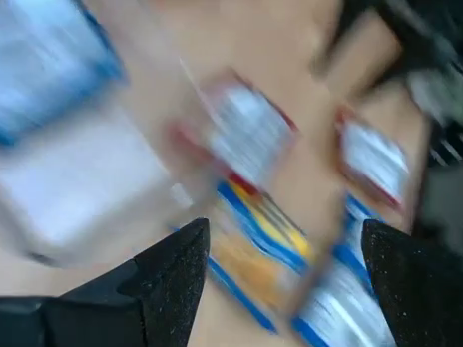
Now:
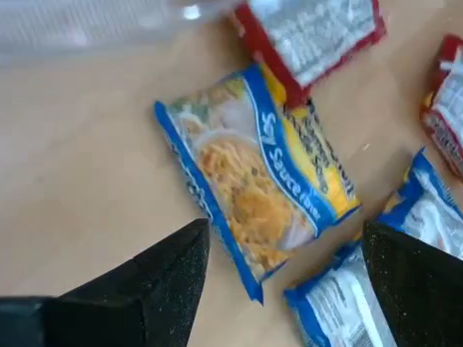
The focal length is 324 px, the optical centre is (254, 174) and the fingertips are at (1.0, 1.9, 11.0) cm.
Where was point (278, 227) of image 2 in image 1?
[269, 278]
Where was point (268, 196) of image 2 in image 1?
[258, 261]
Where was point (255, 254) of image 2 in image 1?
[261, 301]
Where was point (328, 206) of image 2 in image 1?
[298, 255]
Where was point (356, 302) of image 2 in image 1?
[340, 314]
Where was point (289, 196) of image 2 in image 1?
[271, 256]
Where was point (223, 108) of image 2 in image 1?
[214, 217]
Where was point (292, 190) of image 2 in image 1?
[272, 252]
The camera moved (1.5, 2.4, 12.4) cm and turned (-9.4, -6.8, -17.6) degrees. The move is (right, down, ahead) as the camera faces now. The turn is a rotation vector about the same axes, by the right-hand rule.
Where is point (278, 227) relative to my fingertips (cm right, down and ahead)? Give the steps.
Same point in image 1: (269, 278)
Lens distortion: small
Corrected for the turn = (269, 278) rotated by (9.4, 6.8, 17.6) degrees = (283, 229)
Parallax in x = 283 - 278 = 5 px, too small to triangulate
Depth by eye ≈ 21.7 cm
Right of the camera = (x - centre x) × depth / focal length = (278 - 254) × 21.7 / 324 = 1.6 cm
Down from the camera = (y - centre y) × depth / focal length = (227 - 174) × 21.7 / 324 = 3.5 cm
Offset = (right, down, depth) - fingertips = (1.6, 3.5, 21.7) - (1.0, 1.9, 11.0) = (0.6, 1.6, 10.7) cm
Is that point where the fingertips would close? no
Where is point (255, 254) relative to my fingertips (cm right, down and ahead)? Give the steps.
Same point in image 1: (261, 301)
Lens distortion: small, but the point shifts too little to triangulate reliably
Depth by eye ≈ 21.3 cm
Right of the camera = (x - centre x) × depth / focal length = (255 - 254) × 21.3 / 324 = 0.1 cm
Down from the camera = (y - centre y) × depth / focal length = (254 - 174) × 21.3 / 324 = 5.3 cm
Offset = (right, down, depth) - fingertips = (0.1, 5.3, 21.3) - (1.0, 1.9, 11.0) = (-0.9, 3.4, 10.3) cm
Is that point where the fingertips would close? no
